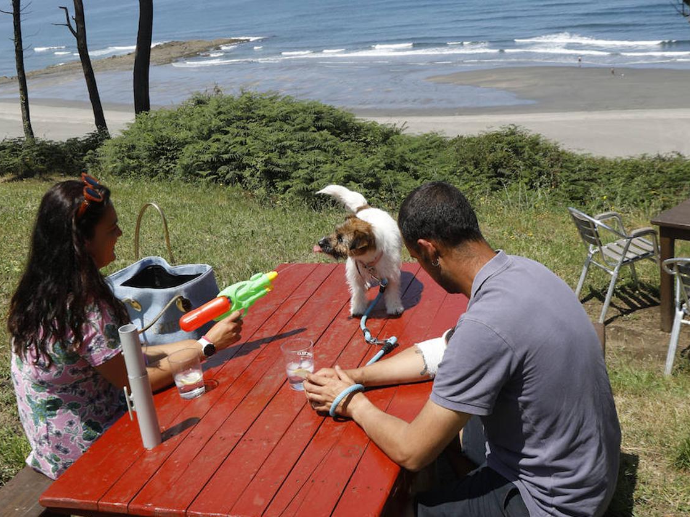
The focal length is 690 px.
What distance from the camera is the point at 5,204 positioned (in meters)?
9.95

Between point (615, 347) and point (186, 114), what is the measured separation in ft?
33.1

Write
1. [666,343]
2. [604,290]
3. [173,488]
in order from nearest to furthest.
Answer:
[173,488], [666,343], [604,290]

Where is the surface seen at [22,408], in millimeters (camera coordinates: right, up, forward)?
(-1465, -684, 3132)

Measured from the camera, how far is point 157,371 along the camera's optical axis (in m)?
3.04

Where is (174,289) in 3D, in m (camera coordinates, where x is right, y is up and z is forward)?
(-0.80, -0.15, 3.25)

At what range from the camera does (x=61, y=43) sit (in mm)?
74738

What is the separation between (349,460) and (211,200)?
29.2ft

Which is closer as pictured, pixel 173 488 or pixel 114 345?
pixel 173 488

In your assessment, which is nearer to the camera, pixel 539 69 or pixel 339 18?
pixel 539 69

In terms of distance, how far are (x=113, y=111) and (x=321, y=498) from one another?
28.5m

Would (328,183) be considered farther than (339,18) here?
No

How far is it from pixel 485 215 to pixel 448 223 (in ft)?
25.0

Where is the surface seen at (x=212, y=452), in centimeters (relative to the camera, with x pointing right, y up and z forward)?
(-49, -73, 258)

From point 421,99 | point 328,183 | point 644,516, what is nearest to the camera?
point 644,516

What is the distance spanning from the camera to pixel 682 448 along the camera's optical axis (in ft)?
12.9

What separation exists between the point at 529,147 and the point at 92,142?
31.0 feet

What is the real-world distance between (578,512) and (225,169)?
33.6ft

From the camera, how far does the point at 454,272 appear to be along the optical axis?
8.62ft

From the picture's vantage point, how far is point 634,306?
720 cm

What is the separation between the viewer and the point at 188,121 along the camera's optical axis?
13229mm

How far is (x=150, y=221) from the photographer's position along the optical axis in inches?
363

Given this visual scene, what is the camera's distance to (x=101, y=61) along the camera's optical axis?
49.0m
